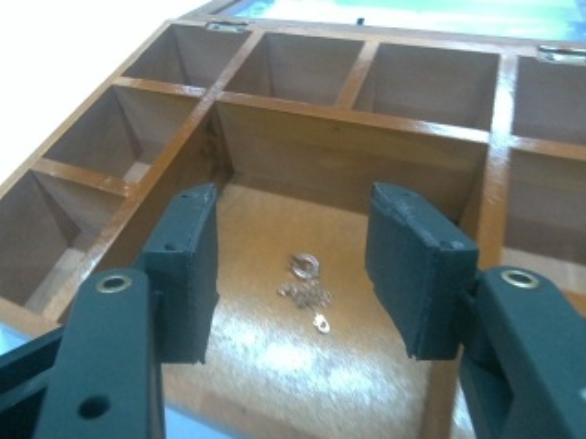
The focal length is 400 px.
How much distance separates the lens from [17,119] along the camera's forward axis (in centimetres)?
27.9

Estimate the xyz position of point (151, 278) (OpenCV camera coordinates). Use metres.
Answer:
(-0.027, 0.011, 0.075)

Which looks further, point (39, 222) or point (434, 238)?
point (39, 222)

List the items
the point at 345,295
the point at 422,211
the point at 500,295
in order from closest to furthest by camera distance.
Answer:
the point at 500,295 < the point at 422,211 < the point at 345,295

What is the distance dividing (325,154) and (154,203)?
80 mm

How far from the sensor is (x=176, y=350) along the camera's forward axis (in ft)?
0.258

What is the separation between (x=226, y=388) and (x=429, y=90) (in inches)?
6.94

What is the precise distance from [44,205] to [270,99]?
0.118 meters

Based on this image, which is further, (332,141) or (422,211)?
(332,141)

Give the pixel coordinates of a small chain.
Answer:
[304, 291]

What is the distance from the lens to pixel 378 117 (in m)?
0.170

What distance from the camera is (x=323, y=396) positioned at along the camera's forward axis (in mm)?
151

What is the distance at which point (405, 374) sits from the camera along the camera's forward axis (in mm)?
155

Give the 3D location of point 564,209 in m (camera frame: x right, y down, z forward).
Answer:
(0.109, -0.004, 0.168)

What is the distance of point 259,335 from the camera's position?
166mm

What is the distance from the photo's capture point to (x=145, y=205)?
0.155 m

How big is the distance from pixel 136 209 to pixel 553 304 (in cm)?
13.3

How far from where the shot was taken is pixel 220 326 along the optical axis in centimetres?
17.0
